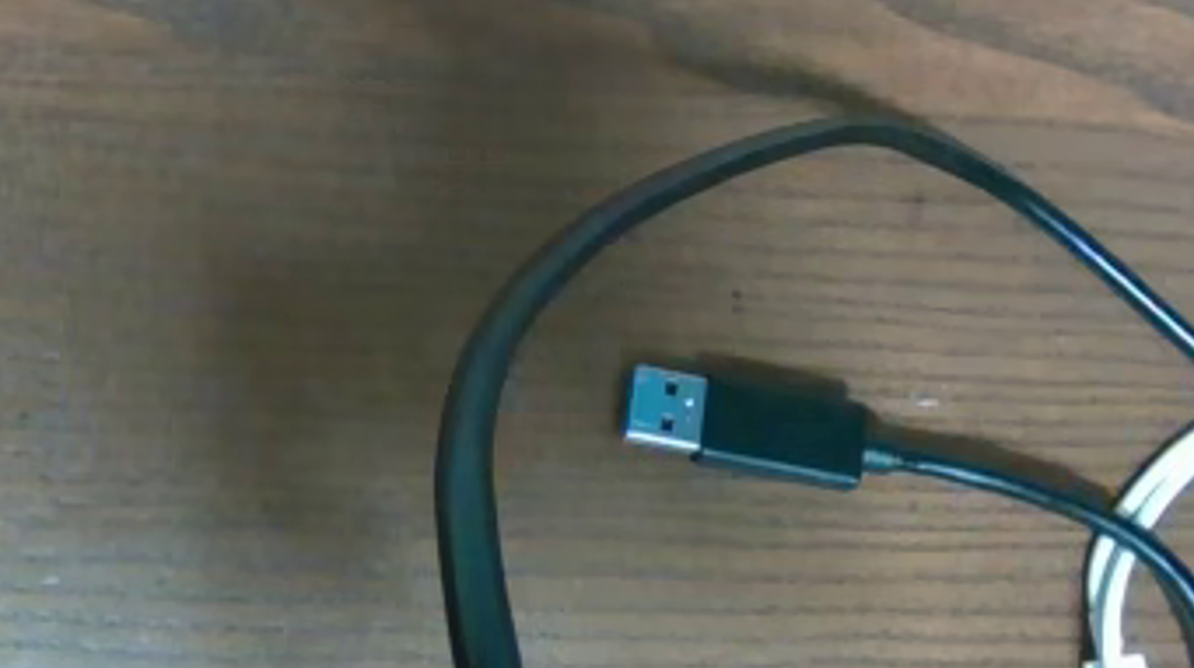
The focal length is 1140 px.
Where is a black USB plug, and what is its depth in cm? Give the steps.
Pixel: (775, 431)
Opposite edges: (627, 409), (862, 446)
Size in the image = √((862 - 627)² + (446 - 409)²) = 238 px
True size ≈ 4.0 cm
Distance from the camera = focal length · true size / size in the image = 1140 · 4.0 / 238 = 19.2 cm
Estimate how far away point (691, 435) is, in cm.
18.3
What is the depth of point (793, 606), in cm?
18.9
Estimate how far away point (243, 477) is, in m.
0.174
